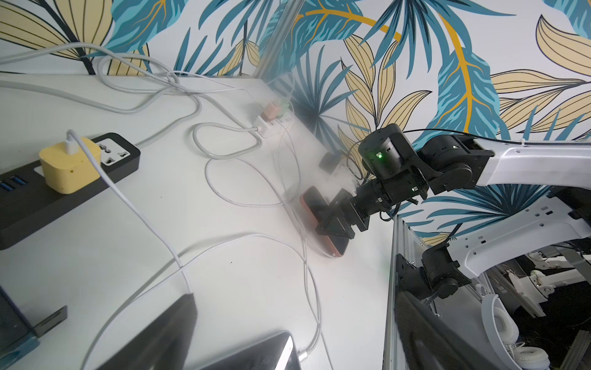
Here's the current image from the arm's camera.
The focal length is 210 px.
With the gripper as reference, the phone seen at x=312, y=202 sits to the right.
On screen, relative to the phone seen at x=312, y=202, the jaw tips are lower.
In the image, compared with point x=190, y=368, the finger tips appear higher.
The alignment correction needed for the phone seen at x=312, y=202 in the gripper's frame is 3.9 centimeters to the right and 15.0 centimeters down.
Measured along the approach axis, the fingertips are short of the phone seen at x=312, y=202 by 32.5 centimeters.
